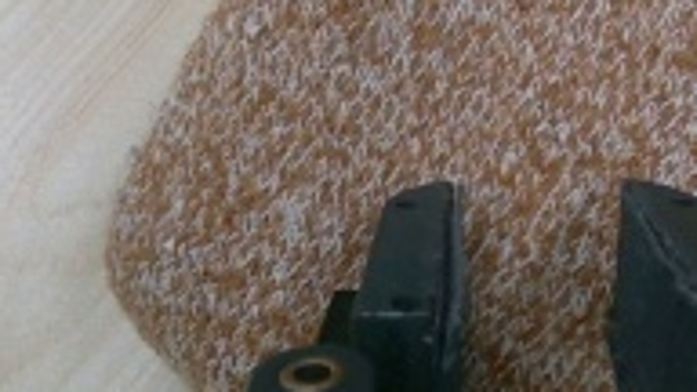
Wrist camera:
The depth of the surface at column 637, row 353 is 8 centimeters.
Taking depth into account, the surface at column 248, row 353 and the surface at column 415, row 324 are 4 centimeters apart.
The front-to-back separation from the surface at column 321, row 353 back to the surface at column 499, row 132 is 4 centimeters.
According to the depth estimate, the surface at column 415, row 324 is 7 centimeters from the camera.
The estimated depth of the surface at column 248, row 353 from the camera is 10 centimeters.
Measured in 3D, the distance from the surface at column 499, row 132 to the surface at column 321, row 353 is 5 centimeters.
